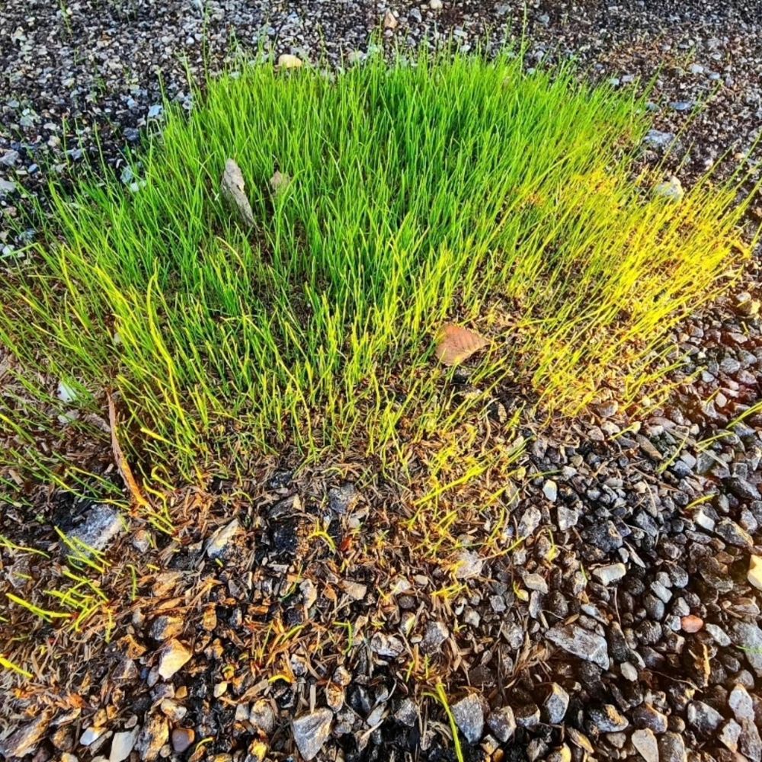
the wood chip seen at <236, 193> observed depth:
0.642 metres
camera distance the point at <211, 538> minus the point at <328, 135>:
-0.186 metres
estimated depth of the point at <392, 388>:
0.589 metres
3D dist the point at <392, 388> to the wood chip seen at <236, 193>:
0.205 metres
